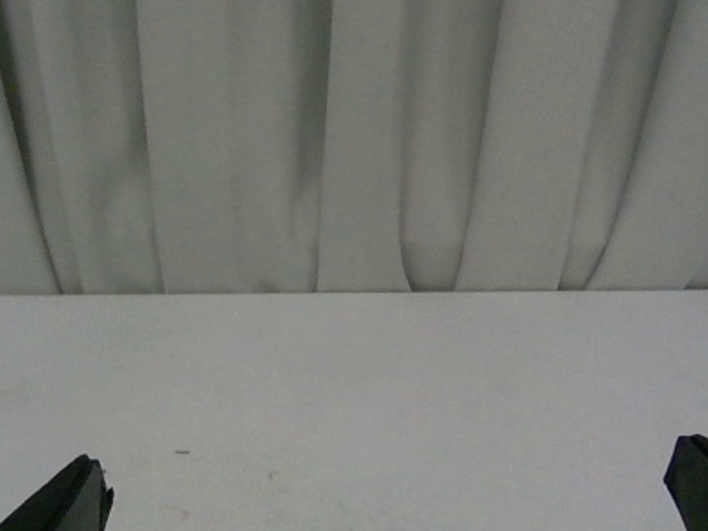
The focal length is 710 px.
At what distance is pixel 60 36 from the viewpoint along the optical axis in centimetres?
48.6

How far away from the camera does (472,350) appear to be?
1.939 feet

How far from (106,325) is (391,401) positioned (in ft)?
0.842

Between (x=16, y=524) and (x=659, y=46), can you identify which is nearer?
(x=16, y=524)

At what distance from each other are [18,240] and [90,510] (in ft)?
1.781

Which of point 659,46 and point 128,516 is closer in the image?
point 128,516

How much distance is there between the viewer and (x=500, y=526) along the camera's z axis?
41.5 cm

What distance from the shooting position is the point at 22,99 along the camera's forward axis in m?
0.533

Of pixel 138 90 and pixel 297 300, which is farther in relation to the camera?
pixel 297 300

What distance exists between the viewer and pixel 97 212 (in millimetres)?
564

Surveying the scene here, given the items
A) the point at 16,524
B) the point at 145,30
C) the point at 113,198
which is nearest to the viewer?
the point at 16,524

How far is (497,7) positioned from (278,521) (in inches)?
14.93

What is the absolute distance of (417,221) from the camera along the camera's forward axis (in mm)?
592

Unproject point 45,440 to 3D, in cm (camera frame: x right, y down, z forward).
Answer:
(-21.2, 12.0, 46.2)

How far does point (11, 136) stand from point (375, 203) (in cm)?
28.8

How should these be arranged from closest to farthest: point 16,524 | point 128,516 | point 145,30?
point 16,524 < point 128,516 < point 145,30

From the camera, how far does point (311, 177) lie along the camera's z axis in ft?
1.886

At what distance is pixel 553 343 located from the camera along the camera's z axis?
0.603 metres

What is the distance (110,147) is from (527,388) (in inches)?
14.77

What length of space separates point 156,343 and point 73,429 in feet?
0.394

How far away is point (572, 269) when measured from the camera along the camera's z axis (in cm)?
63.5

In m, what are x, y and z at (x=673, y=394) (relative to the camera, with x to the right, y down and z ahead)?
(0.243, 0.099, 0.548)

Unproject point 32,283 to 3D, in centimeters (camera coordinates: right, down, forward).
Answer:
(-28.2, 1.5, 59.7)
